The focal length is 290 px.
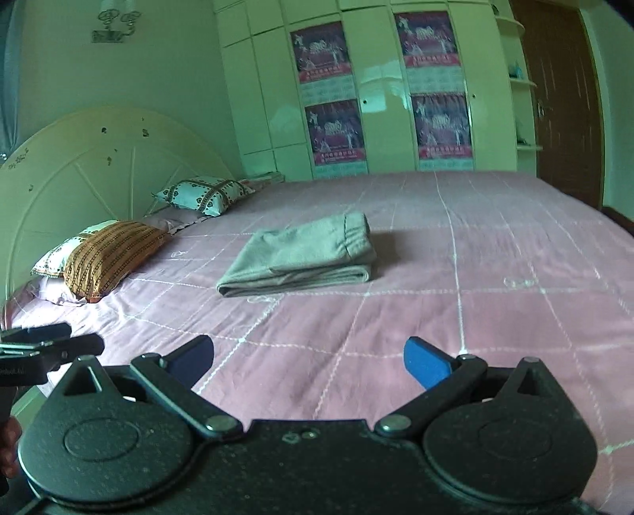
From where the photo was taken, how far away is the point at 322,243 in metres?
0.609

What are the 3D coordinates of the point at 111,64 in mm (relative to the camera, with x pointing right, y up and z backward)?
(-1056, 1099, -1009)

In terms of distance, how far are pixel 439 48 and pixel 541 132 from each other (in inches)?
45.91

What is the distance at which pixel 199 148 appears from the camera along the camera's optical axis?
1730 mm

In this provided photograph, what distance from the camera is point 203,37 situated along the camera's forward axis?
1610mm

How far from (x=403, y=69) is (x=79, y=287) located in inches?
82.58

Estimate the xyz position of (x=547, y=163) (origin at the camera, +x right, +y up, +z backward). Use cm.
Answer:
(202.7, 92.1, -179.3)

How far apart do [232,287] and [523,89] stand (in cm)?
256.3

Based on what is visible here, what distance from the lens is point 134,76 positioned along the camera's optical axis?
3.825 feet

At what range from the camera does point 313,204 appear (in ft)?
3.492

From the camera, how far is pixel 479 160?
169.3 cm

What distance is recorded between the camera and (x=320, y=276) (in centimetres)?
53.8

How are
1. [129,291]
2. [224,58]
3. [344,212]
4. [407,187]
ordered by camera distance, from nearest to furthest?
[129,291] → [344,212] → [407,187] → [224,58]

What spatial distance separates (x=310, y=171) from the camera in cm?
213.2

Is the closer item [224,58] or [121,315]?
[121,315]

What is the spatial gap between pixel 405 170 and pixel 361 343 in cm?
183.6

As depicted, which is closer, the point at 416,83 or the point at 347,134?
the point at 416,83

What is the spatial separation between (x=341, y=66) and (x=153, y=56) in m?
1.244

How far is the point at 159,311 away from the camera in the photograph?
0.543 meters

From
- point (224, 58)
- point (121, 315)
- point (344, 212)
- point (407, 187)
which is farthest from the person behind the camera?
point (224, 58)

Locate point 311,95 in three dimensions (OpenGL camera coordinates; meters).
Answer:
(0.010, 1.247, -1.845)

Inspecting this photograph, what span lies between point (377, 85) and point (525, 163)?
133.3 cm

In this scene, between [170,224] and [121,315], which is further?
[170,224]
